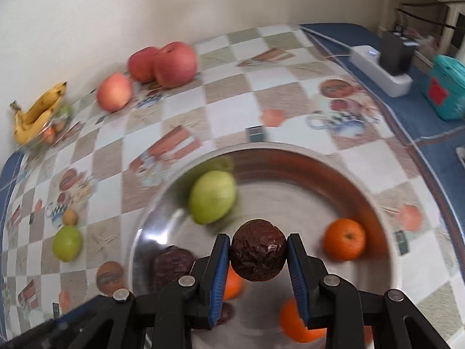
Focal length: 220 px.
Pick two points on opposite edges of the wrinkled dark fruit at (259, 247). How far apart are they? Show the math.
Physical span ≈ 3.6 cm
Endpoints: (251, 281), (266, 220)
Span in pixels = √((266 − 251)² + (281 − 220)²) = 63 px
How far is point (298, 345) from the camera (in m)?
0.142
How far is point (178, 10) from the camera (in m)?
0.321
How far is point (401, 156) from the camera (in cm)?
21.0
